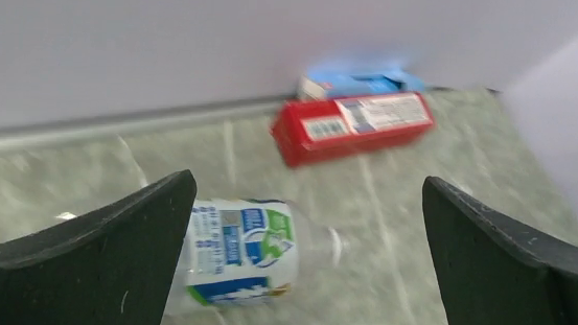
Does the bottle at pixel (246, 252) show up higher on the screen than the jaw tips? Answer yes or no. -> No.
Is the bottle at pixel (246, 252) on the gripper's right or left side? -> Pretty sure it's left.
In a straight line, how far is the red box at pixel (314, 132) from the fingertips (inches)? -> It measures 8.5 inches.
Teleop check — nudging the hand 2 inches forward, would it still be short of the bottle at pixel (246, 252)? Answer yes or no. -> no
